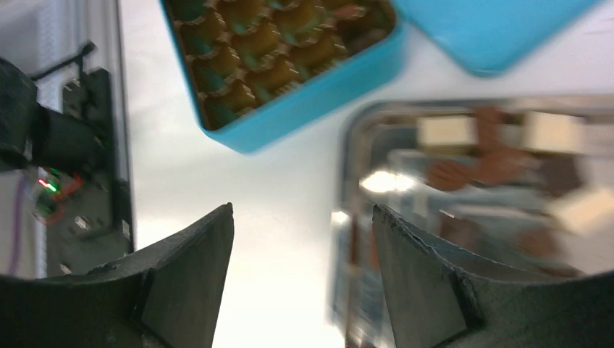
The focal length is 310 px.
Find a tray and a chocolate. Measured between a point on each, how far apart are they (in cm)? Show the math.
Tray: at (382, 157), depth ≈ 25.9 cm
Chocolate: at (448, 173), depth ≈ 23.7 cm
Gap in the image plane ≈ 4.7 cm
Depth gap = 25.9 - 23.7 = 2.2 cm
Total distance = √(gap in the image plane² + depth gap²) = √(4.7² + 2.2²) = 5.2 cm
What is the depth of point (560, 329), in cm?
4.4
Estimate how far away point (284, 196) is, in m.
0.282
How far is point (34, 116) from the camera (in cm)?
26.7
